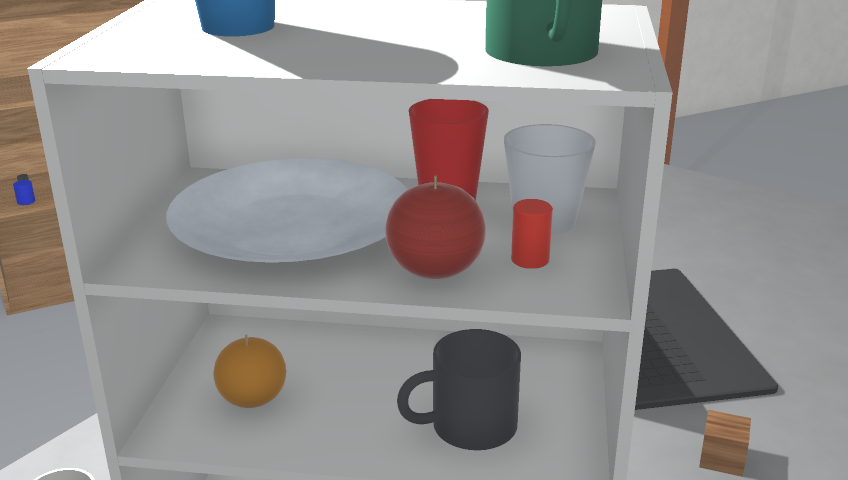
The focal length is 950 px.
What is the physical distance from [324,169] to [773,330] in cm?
77.0

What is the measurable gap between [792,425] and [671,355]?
18.1cm

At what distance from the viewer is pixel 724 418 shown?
110.4cm

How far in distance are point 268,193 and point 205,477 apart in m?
0.37

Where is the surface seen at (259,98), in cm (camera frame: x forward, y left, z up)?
(92.6, 16.1, 13.9)

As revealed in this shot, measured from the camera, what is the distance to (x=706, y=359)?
1.27 meters

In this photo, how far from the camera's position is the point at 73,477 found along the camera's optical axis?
3.088 ft

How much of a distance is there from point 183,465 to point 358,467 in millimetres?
155

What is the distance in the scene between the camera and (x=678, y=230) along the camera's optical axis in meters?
1.65

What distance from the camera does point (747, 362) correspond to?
1268mm

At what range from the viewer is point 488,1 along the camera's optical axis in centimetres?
69.0

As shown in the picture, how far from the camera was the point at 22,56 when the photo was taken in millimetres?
2571

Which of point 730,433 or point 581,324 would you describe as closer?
point 581,324

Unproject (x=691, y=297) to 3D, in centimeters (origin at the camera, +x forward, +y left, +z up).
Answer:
(142.1, -40.2, -8.6)

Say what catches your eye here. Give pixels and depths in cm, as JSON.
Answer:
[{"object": "plate", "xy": [285, 210], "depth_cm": 86.9}, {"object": "cup", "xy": [550, 172], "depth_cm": 79.3}]

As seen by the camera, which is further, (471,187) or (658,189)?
(471,187)

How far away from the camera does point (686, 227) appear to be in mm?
1657

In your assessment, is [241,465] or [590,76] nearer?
[590,76]
